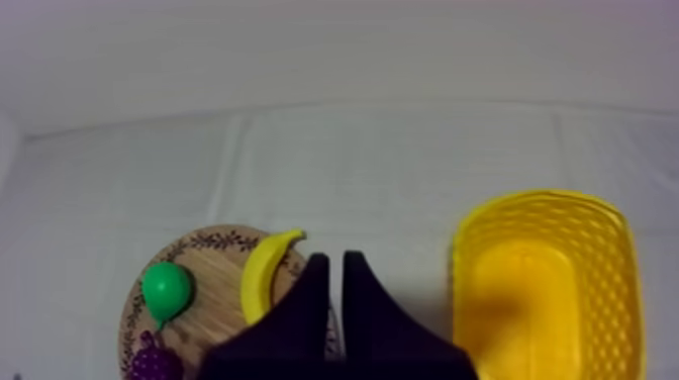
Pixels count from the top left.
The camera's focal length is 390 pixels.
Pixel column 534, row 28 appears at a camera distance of forty-one centimetres.
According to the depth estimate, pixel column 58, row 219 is fifty-seven centimetres from the camera.
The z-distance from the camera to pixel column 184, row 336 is forty-four centimetres.
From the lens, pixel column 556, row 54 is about forty-four centimetres away.
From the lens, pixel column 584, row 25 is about thirty-nine centimetres away.
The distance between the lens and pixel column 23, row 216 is sixty centimetres.
